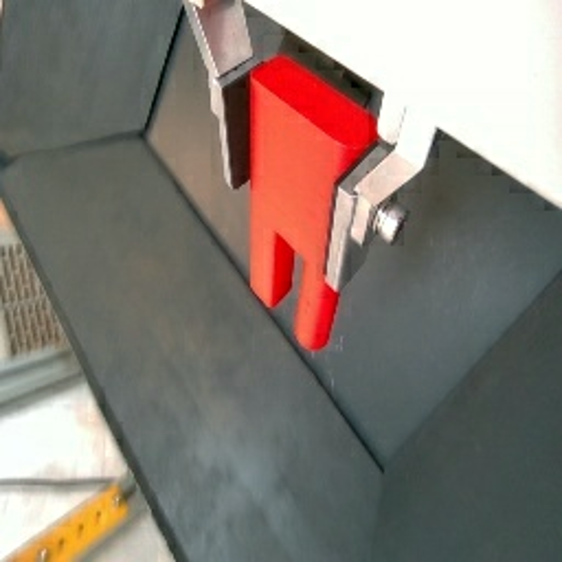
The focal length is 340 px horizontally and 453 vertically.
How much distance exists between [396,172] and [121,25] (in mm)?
513

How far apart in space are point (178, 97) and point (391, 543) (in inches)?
19.58

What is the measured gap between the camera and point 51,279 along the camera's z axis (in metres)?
0.46

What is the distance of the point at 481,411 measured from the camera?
29.6 centimetres

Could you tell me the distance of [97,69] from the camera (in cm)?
49.6

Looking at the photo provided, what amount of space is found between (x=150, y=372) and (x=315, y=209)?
0.34 m

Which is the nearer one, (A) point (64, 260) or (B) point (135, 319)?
(B) point (135, 319)

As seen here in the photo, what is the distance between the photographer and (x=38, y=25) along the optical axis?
46.9 cm

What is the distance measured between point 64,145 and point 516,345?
0.63 meters

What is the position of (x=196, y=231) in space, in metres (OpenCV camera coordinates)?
(-0.109, -0.052, 0.481)

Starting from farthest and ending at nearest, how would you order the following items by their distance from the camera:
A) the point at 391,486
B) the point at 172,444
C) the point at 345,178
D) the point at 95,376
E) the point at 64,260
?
the point at 64,260 → the point at 95,376 → the point at 172,444 → the point at 391,486 → the point at 345,178

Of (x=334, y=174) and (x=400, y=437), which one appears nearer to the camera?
(x=334, y=174)

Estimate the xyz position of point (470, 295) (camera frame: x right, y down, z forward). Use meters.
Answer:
(0.185, 0.010, 0.320)

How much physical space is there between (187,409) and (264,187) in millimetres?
302

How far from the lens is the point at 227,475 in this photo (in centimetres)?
37.5

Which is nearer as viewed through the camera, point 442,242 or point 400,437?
point 442,242

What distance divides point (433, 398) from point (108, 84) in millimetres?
536

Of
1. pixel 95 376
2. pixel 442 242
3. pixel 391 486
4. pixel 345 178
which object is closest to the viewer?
pixel 345 178

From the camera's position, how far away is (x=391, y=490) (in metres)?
0.35

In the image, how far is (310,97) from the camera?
0.12 m

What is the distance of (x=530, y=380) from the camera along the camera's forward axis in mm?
269

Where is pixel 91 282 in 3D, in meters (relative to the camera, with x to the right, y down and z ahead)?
(-0.247, 0.001, 0.460)

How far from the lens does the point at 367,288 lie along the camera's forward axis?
373 mm
